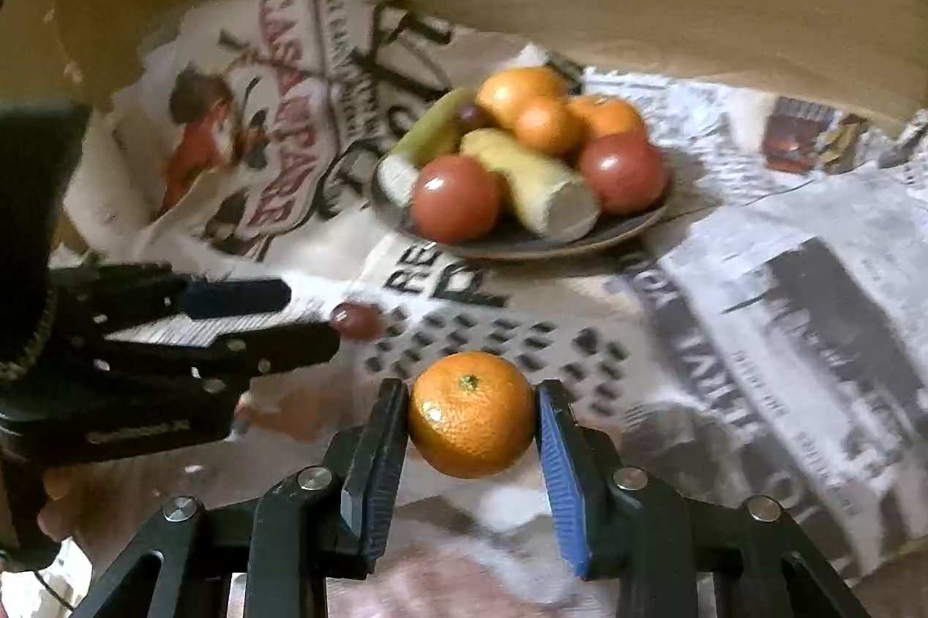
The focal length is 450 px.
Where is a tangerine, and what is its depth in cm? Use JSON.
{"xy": [470, 415], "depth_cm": 10.7}
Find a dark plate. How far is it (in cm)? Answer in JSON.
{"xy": [627, 227], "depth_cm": 22.4}
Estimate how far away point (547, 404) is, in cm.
10.9
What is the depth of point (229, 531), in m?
0.063
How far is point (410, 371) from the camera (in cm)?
20.3
